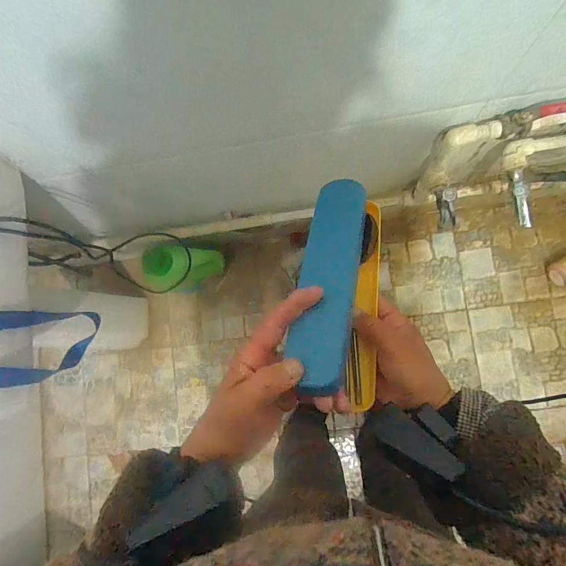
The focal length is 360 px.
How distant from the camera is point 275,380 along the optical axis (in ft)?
0.80

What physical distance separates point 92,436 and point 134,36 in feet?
3.56

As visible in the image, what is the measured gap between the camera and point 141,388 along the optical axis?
1.14 metres

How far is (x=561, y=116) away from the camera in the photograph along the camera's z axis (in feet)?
1.78

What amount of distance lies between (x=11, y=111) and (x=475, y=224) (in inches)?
46.09

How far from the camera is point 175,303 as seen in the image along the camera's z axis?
1126mm

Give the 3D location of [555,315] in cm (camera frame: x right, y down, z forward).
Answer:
(81.0, 9.7, 108.4)

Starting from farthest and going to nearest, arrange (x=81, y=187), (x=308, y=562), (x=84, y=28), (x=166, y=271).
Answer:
(x=166, y=271) > (x=81, y=187) > (x=84, y=28) > (x=308, y=562)

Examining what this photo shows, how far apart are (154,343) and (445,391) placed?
100.0 centimetres

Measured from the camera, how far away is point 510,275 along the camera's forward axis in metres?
1.09

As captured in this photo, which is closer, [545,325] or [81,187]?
[81,187]

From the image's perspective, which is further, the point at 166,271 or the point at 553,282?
the point at 553,282

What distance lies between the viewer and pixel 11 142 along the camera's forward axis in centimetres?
52.2

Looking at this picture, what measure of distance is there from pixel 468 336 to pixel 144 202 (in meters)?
0.95

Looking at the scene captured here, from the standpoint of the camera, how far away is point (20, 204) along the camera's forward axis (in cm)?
50.1

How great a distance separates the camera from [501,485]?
242 millimetres

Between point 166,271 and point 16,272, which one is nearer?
point 16,272

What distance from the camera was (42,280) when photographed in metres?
1.12

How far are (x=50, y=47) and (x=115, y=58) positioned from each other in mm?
95

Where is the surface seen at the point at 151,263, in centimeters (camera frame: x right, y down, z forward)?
(-29.8, -4.4, 82.4)

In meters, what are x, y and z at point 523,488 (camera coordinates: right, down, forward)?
(0.158, 0.134, 0.239)

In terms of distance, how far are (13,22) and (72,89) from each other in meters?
0.10

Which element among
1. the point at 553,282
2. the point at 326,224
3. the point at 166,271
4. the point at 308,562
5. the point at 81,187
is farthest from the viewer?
the point at 553,282
